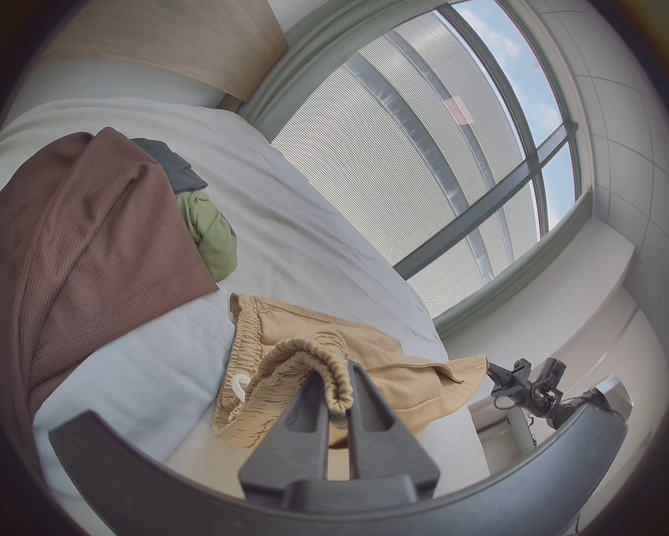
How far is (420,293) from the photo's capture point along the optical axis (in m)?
1.53

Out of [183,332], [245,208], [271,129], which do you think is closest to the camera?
[183,332]

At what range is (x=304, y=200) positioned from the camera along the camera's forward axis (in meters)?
0.66

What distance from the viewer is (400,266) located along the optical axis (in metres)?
1.47

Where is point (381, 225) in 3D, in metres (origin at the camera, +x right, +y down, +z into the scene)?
(0.346, -0.321, 1.294)

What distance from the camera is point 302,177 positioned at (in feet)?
2.95

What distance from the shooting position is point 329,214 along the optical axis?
0.83 metres

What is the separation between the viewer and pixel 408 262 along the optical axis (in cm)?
143.2

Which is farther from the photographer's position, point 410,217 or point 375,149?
point 410,217

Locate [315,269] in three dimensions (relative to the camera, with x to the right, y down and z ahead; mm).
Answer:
(-44, 2, 405)

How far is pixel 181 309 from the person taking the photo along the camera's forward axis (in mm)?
125

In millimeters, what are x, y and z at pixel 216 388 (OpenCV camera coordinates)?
(-108, 109, 127)

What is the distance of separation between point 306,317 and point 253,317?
0.11m

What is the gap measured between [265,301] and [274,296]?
0.03 metres

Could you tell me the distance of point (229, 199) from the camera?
305mm

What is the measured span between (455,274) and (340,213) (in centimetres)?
116.8

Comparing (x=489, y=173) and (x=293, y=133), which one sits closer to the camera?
(x=293, y=133)

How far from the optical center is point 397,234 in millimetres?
1346

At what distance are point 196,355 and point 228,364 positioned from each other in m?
0.03

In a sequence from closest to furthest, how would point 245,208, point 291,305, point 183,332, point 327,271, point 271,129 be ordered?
1. point 183,332
2. point 291,305
3. point 245,208
4. point 327,271
5. point 271,129

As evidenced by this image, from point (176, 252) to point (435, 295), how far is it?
1799 mm

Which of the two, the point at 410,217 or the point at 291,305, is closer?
the point at 291,305

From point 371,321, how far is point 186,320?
0.42 m
